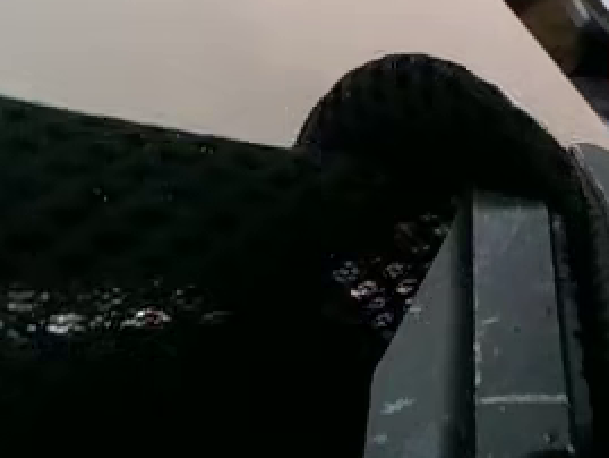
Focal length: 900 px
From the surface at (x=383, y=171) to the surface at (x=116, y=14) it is 27.3 centimeters.
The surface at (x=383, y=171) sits 9.9 centimeters from the camera.
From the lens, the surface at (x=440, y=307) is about 7.0 centimeters away.
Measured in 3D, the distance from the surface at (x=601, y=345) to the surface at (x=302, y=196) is 4.0 centimeters.
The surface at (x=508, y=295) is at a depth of 6.8 centimeters.
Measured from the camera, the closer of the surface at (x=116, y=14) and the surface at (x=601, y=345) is the surface at (x=601, y=345).
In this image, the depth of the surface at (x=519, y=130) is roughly 8.5 centimeters.
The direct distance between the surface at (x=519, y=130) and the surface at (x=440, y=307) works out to 2.4 centimeters.
